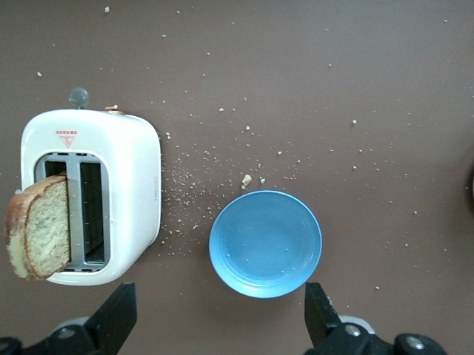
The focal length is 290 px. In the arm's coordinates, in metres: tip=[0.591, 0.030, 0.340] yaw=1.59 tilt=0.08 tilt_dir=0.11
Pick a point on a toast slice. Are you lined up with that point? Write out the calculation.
Toast slice: pixel (37, 221)
Going straight down, the gripper lands at: (232, 182)
Error right in the image ≈ -0.200 m
Error up in the image ≈ 0.000 m
Image right, in the arm's axes = (cos(yaw), sin(yaw)) = (cos(1.59), sin(1.59)) = (-0.019, 1.000)
Image up, in the arm's axes = (-sin(yaw), cos(yaw)) = (-1.000, -0.019)
Move = error right × image right + error up × image up = -0.200 × (-0.019, 1.000) + 0.000 × (-1.000, -0.019) = (0.004, -0.200) m
New position = tip + move = (0.591, 0.030) + (0.004, -0.200) = (0.595, -0.170) m
Distance to move = √(0.004² + (-0.200)²) = 0.200 m
Lined up (within 0.02 m)? 0.200 ≥ 0.02, so no
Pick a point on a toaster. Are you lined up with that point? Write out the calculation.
Toaster: pixel (107, 153)
Going straight down, the gripper lands at: (232, 182)
Error right in the image ≈ -0.141 m
Error up in the image ≈ 0.067 m
Image right, in the arm's axes = (cos(yaw), sin(yaw)) = (cos(1.59), sin(1.59)) = (-0.019, 1.000)
Image up, in the arm's axes = (-sin(yaw), cos(yaw)) = (-1.000, -0.019)
Move = error right × image right + error up × image up = -0.141 × (-0.019, 1.000) + 0.067 × (-1.000, -0.019) = (-0.064, -0.142) m
New position = tip + move = (0.591, 0.030) + (-0.064, -0.142) = (0.527, -0.112) m
Distance to move = √((-0.064)² + (-0.142)²) = 0.156 m
Lined up (within 0.02 m)? 0.156 ≥ 0.02, so no
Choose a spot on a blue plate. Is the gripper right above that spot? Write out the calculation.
Blue plate: pixel (265, 240)
Going straight down, the gripper lands at: (232, 182)
Error right in the image ≈ 0.058 m
Error up in the image ≈ -0.107 m
Image right, in the arm's axes = (cos(yaw), sin(yaw)) = (cos(1.59), sin(1.59)) = (-0.019, 1.000)
Image up, in the arm's axes = (-sin(yaw), cos(yaw)) = (-1.000, -0.019)
Move = error right × image right + error up × image up = 0.058 × (-0.019, 1.000) + (-0.107) × (-1.000, -0.019) = (0.106, 0.060) m
New position = tip + move = (0.591, 0.030) + (0.106, 0.060) = (0.697, 0.090) m
Distance to move = √(0.106² + 0.060²) = 0.122 m
Lined up (within 0.02 m)? 0.122 ≥ 0.02, so no
